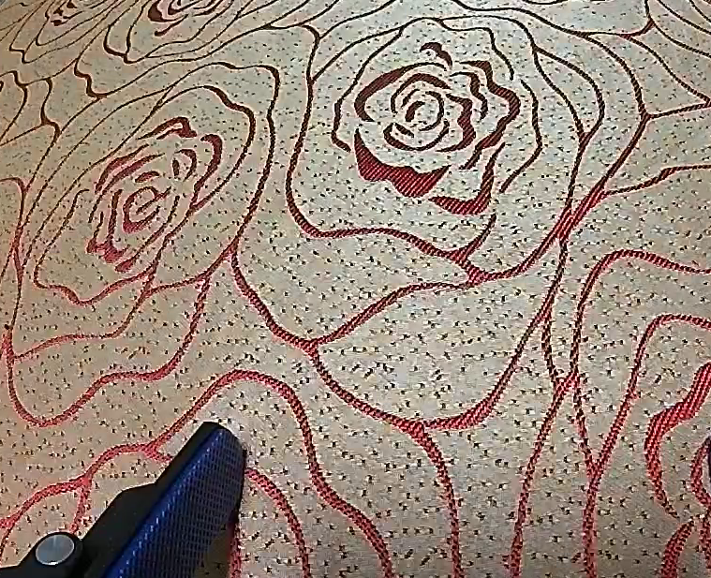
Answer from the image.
1. Does pixel (525, 62) fall at a range of less than 40 cm from the camera?
Yes
2. Does pixel (704, 237) fall at a range of less than 20 cm from the camera?
Yes
3. Does pixel (12, 420) fall at a range of less than 26 cm from the camera?
Yes
